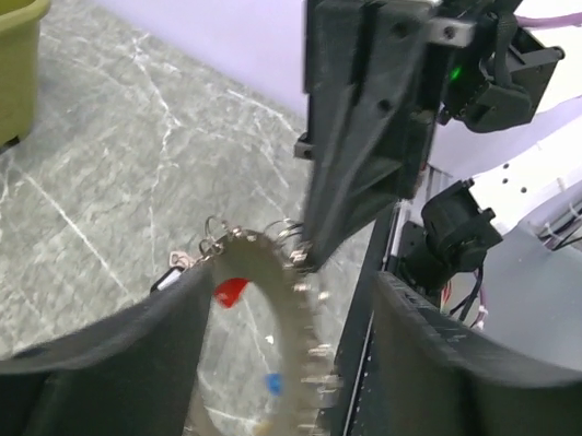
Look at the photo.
Operator: distance camera the point at (127, 292)
Robot: 42.6 cm.
Operator: is the point at (102, 266) nearer to camera compared to the point at (423, 282)
Robot: Yes.
Operator: The point at (21, 160) nearer to the lens than the point at (240, 116)?
Robot: Yes.
Operator: Which of the point at (158, 220) and the point at (272, 18) is at the front, depth-wise?
Robot: The point at (158, 220).
Operator: Determine the distance from the point at (272, 18) to the point at (240, 116).
Robot: 18.0 cm.
Operator: So how far is the point at (21, 160) from the point at (158, 220)?
Robot: 16.3 cm.
Operator: The point at (102, 266) and the point at (127, 292): distance?
Robot: 3.9 cm.
